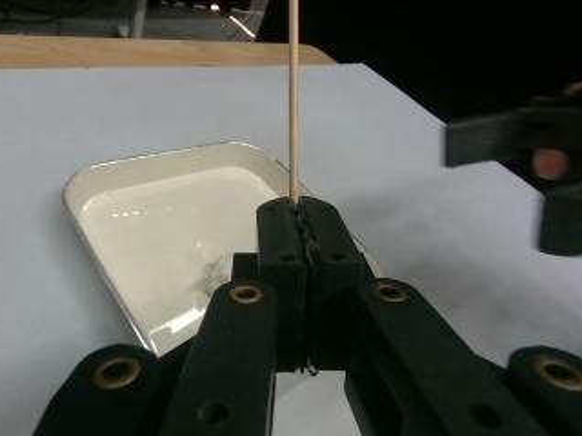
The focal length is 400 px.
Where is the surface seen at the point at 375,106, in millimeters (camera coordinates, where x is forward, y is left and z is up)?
(490, -101, 136)

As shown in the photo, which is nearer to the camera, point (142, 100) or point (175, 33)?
point (142, 100)

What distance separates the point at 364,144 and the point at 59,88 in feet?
0.916

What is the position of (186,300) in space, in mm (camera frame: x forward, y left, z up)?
(201, 55, -43)

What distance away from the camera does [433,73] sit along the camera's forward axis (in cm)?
90.7

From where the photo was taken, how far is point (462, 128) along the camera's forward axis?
22.3 cm

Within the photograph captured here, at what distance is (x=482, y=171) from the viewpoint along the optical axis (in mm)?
468

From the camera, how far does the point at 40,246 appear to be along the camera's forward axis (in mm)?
192

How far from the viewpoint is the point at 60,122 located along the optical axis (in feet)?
0.857

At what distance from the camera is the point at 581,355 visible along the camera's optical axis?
0.298 meters

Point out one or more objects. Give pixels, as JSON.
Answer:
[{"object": "thin wooden skewer", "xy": [293, 93]}]

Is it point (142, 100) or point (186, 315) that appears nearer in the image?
point (186, 315)

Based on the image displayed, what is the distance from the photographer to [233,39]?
82.96 inches

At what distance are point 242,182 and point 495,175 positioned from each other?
1.075 feet

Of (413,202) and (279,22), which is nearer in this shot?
(413,202)

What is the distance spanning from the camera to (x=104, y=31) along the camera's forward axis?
1.648 meters

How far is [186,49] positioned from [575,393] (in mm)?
483

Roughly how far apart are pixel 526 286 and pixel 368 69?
36.8 centimetres
